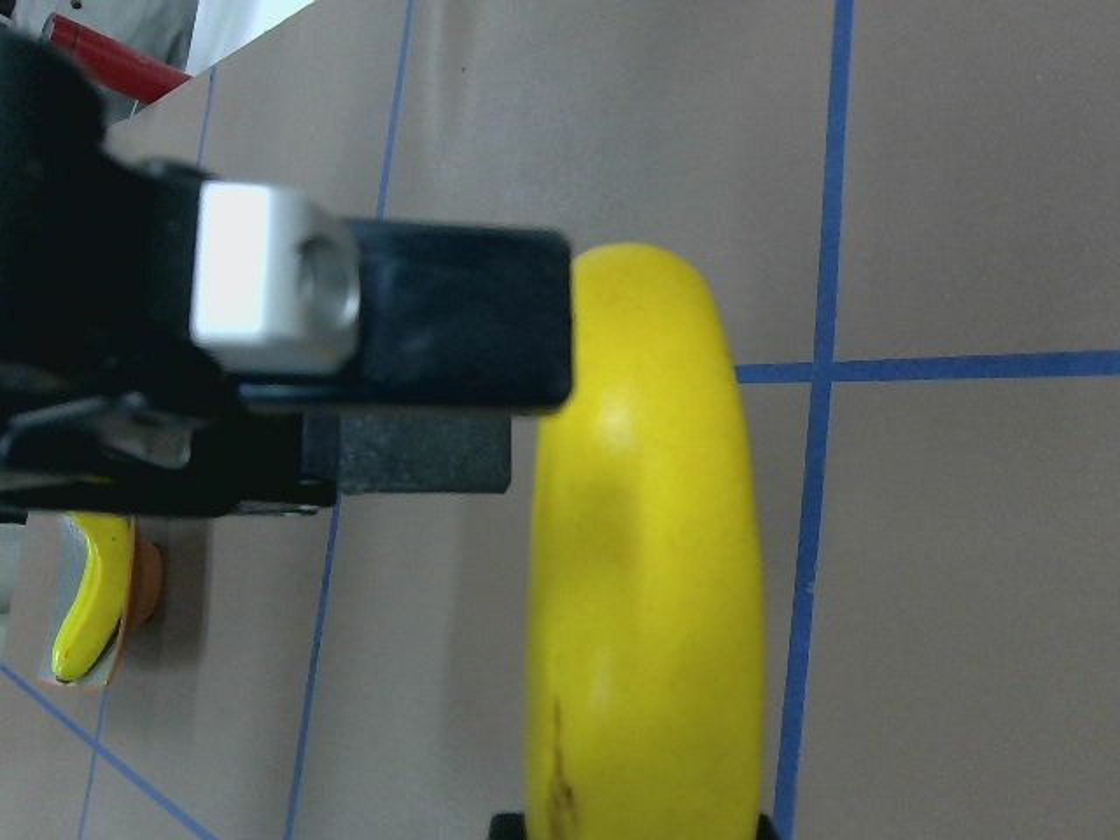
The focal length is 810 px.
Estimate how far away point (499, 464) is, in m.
0.157
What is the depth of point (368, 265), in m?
0.074
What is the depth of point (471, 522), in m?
0.545
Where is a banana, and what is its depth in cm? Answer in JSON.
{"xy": [643, 739], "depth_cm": 12.4}
